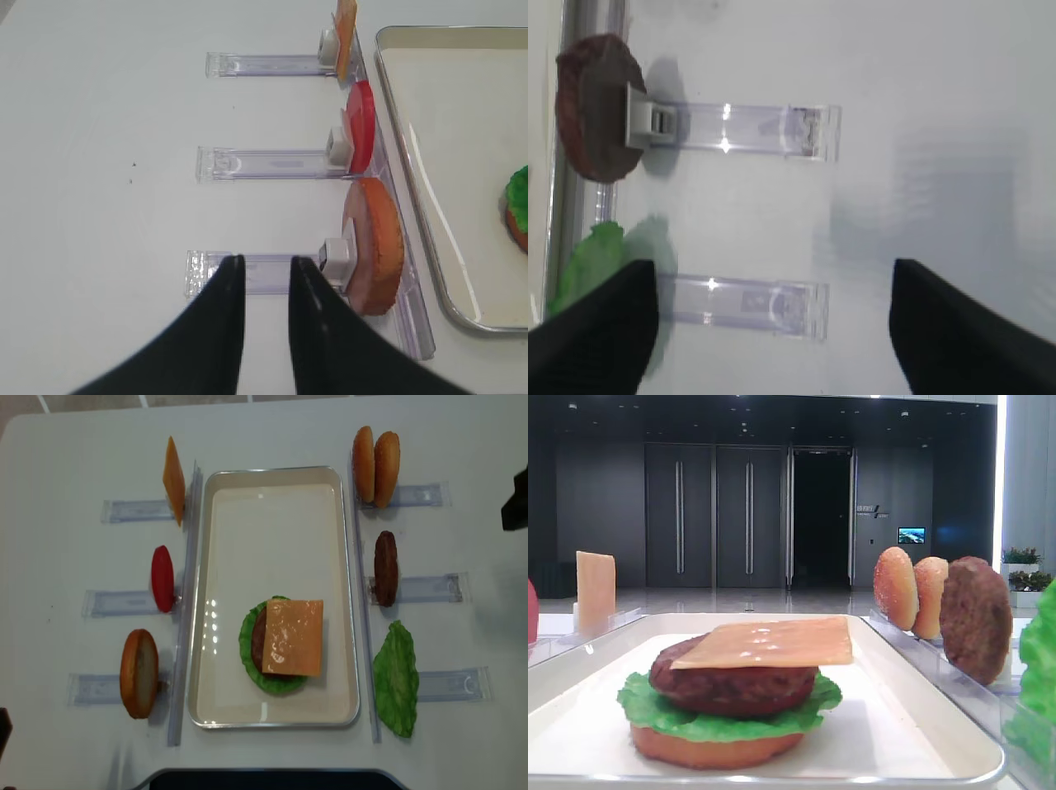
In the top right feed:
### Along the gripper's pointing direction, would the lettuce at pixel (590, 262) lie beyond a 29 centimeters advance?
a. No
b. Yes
a.

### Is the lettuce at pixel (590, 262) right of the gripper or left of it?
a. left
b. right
a.

